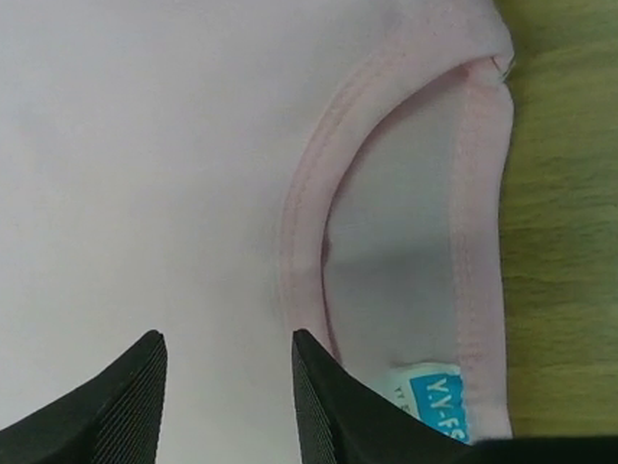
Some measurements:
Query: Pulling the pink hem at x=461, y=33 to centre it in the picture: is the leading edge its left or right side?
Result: Left
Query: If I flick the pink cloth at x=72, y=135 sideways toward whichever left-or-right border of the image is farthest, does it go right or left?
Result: Right
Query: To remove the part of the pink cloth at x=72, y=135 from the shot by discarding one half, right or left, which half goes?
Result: Left
